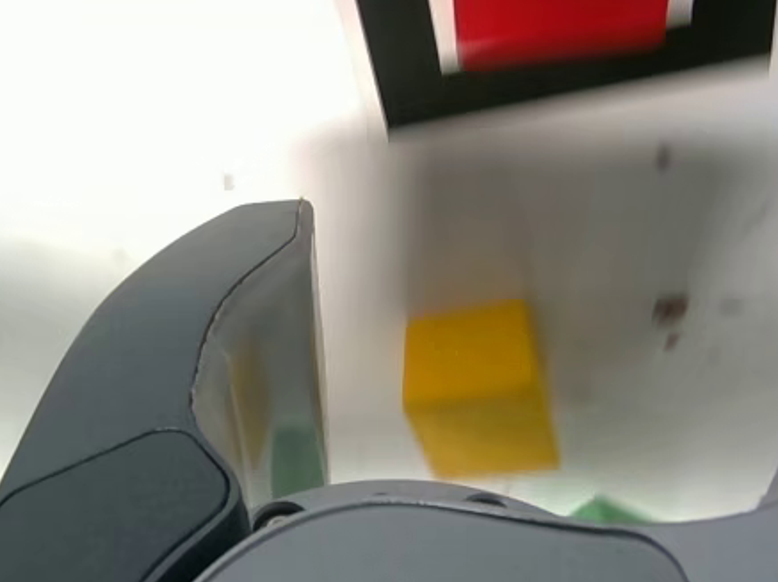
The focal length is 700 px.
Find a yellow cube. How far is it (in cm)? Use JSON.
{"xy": [478, 413], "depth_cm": 20.8}
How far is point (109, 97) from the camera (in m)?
0.206
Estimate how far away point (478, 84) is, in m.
0.187
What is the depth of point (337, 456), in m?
0.292
